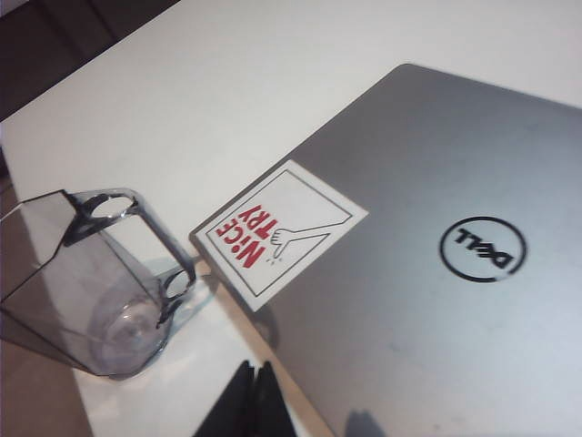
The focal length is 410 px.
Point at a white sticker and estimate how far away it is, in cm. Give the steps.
Pixel: (277, 232)
Endpoints: (221, 274), (326, 185)
Size in pixels = √((326 − 221)² + (274 − 185)²) = 138 px
Actual size ≈ 9.2 cm
Distance = focal length × actual size ÷ size in pixels = 410 × 9.2 ÷ 138 = 27.3 cm
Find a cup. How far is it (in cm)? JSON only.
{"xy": [92, 291], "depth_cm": 22.7}
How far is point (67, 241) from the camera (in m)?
0.205
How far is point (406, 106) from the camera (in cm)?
30.8
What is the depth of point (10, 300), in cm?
19.2
